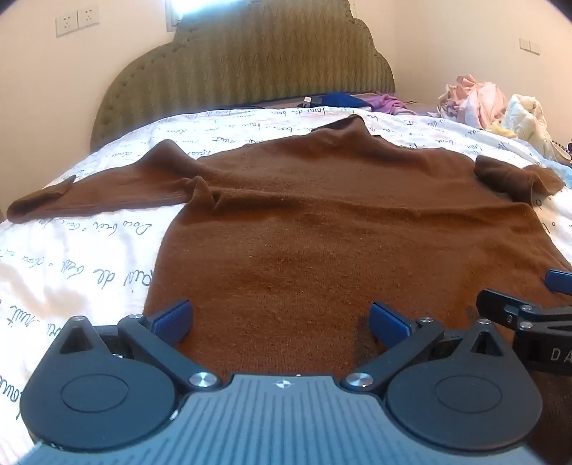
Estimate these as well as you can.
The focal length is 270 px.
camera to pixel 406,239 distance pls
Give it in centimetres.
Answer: Its depth is about 20.9 cm.
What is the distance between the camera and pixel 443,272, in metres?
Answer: Close to 0.178 m.
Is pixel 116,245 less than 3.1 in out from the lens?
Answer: no
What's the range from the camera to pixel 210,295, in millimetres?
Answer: It's roughly 162 mm from the lens.
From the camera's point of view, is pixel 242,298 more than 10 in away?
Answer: no
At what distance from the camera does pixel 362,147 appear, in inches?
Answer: 14.0 in or so.
